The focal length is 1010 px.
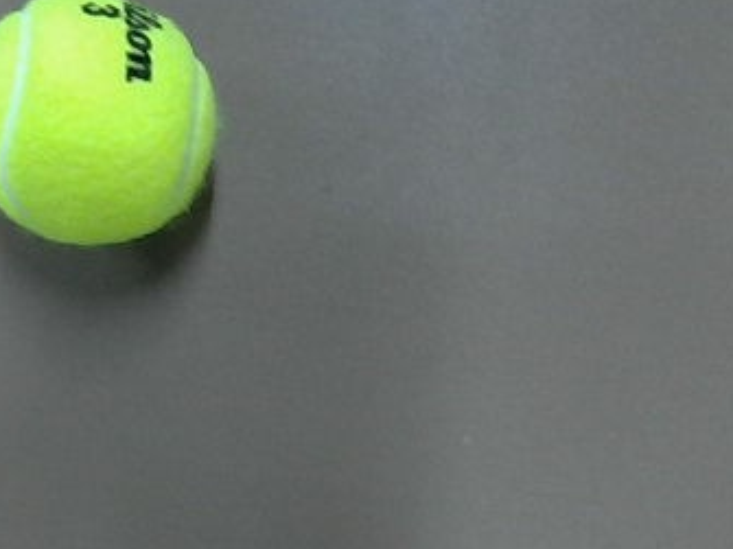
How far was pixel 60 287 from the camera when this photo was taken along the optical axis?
0.308 meters

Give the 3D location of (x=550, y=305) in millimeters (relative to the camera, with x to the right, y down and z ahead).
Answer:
(54, 9, 310)

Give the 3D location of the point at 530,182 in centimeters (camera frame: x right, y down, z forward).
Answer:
(4.9, -2.8, 31.0)

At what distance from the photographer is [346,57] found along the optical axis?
0.310 m

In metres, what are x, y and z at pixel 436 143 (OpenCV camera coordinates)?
(0.021, -0.040, 0.310)

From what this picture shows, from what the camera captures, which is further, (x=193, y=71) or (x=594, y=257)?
(x=594, y=257)

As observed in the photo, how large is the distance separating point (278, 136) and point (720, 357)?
0.146m

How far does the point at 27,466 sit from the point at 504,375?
0.149 m

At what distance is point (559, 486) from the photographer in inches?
12.17

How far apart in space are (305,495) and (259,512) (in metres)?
0.015

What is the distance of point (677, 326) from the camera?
0.310 meters

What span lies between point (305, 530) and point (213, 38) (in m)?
0.154

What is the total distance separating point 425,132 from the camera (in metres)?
0.310

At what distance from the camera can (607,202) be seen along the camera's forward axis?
0.311 meters

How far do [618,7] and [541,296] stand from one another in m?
0.090

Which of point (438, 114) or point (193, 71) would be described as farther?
point (438, 114)

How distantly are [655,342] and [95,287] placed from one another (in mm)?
170

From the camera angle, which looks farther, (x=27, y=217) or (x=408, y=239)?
(x=408, y=239)

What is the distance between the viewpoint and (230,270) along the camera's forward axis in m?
0.309

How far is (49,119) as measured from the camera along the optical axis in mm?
248

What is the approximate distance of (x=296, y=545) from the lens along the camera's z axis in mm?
308
